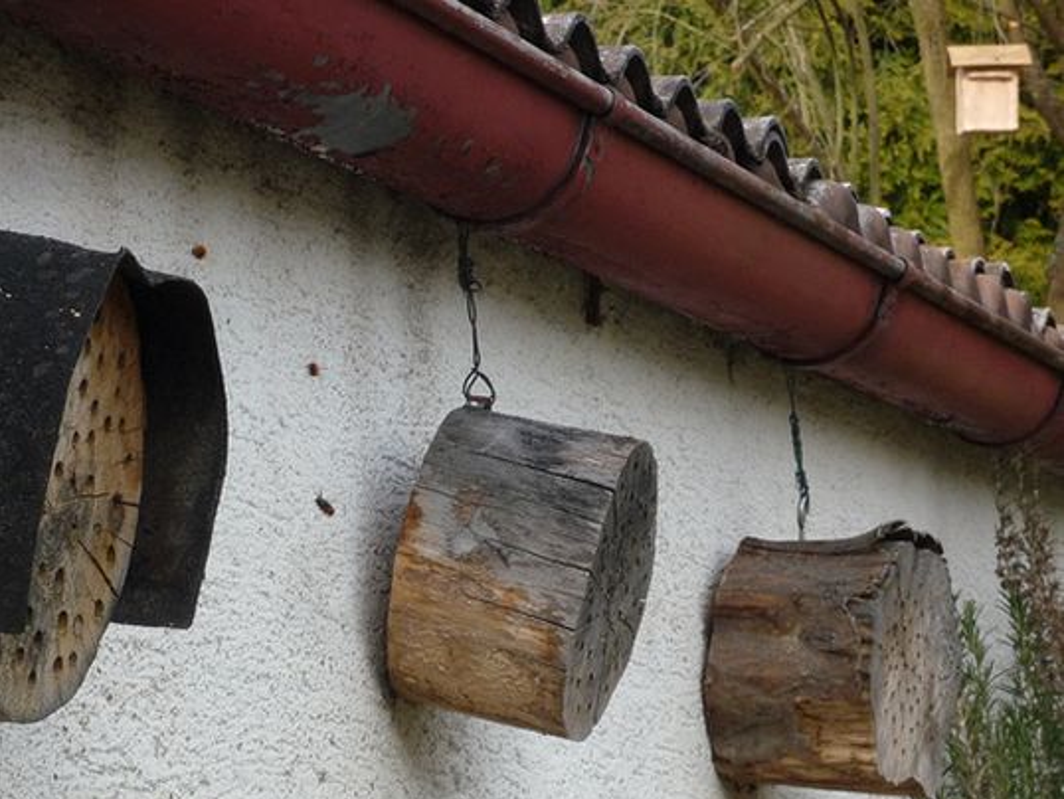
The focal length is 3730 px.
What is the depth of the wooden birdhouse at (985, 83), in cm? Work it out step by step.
Opposite edges: (990, 44), (990, 133)
Real size ≈ 31.1 cm
Size in pixels = 133 - 44 = 89 px
Depth = focal length · real size / size in pixels = 3730 · 31.1 / 89 = 1303.4 cm
